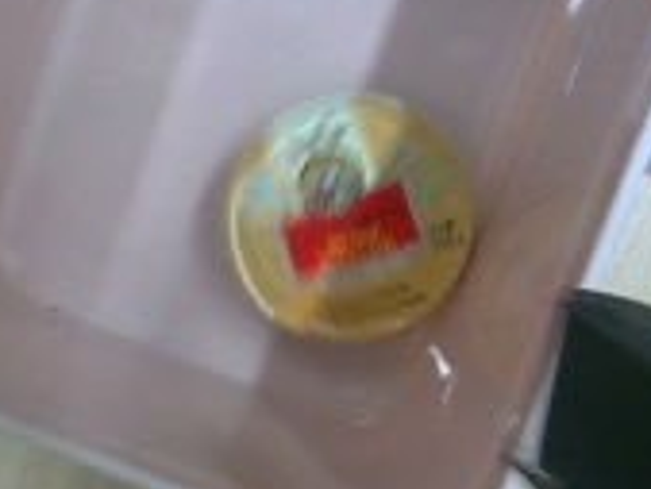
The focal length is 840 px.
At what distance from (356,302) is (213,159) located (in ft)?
0.211

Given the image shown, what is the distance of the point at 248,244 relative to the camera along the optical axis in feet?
0.847

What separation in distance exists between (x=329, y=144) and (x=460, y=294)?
5.9 cm

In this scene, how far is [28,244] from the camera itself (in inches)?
10.49

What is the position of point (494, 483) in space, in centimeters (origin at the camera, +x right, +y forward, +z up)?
(2.6, 13.6, -3.8)

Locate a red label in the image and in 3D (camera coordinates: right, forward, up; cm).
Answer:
(352, 213), at (0.7, 25.9, 0.9)

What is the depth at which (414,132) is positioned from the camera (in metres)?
0.261

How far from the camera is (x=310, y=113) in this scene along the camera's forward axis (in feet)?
0.863

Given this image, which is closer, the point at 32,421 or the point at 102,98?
the point at 32,421

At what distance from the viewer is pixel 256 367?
0.879 ft

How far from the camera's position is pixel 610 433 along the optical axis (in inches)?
3.61

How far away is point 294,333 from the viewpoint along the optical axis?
26.8cm

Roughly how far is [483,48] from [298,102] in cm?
5.8

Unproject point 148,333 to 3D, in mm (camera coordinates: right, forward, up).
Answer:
(-58, 268, -29)

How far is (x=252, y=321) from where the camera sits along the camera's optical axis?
269mm

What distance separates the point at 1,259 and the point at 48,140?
4.2 centimetres

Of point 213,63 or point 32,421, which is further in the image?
point 213,63
